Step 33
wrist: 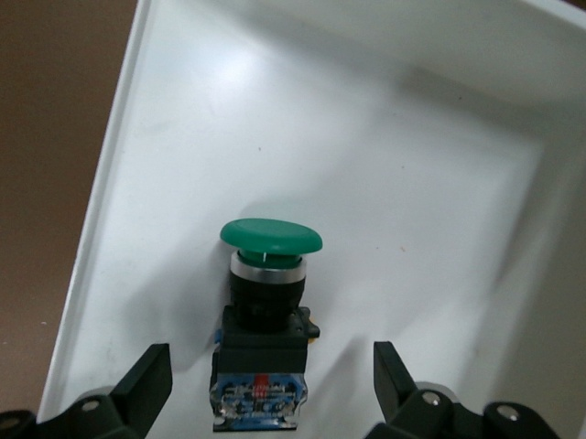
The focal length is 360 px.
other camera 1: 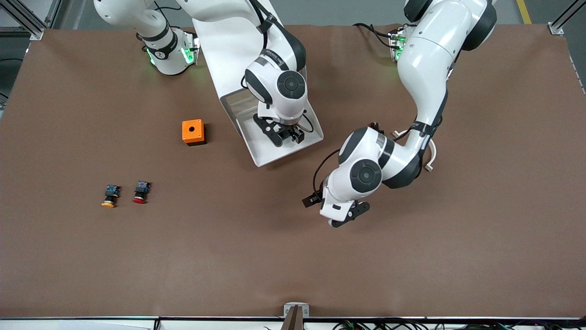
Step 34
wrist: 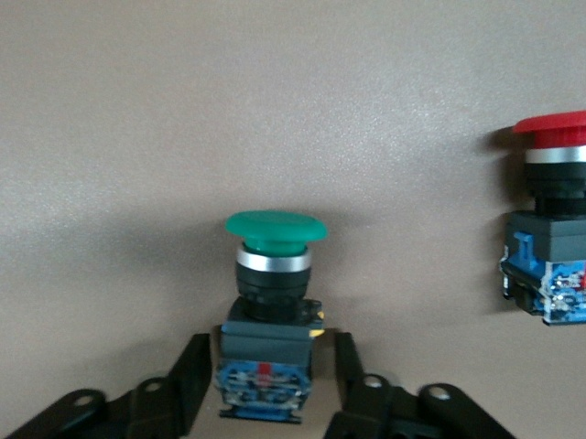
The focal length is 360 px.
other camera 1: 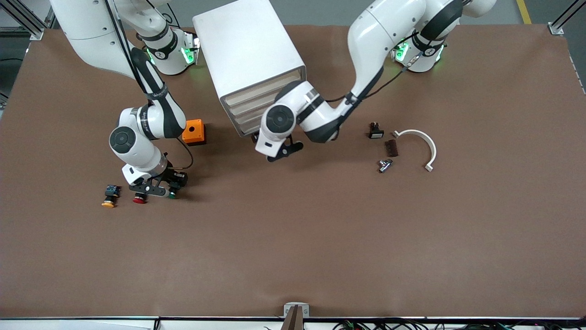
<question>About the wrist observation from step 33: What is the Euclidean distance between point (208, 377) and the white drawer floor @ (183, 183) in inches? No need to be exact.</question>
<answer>4 inches</answer>
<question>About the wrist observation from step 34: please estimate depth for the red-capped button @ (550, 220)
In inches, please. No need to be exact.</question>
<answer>5 inches</answer>
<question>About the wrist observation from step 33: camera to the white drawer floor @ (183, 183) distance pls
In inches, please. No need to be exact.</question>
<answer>6 inches</answer>
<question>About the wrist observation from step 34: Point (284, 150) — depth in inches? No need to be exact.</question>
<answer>6 inches</answer>
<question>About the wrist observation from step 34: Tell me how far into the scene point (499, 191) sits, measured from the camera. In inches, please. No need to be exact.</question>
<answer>6 inches</answer>
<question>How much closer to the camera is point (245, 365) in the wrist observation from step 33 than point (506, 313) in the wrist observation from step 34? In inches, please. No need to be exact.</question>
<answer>1 inch</answer>
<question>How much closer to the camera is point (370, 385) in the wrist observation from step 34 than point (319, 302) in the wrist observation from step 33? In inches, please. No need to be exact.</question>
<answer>2 inches</answer>
